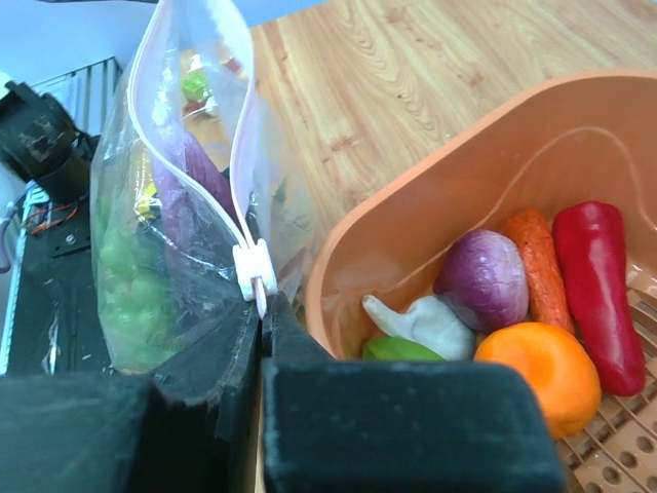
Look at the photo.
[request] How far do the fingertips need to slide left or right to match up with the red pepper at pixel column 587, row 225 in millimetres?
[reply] right 230
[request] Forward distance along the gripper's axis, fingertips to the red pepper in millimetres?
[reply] 136
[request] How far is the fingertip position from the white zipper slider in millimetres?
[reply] 28
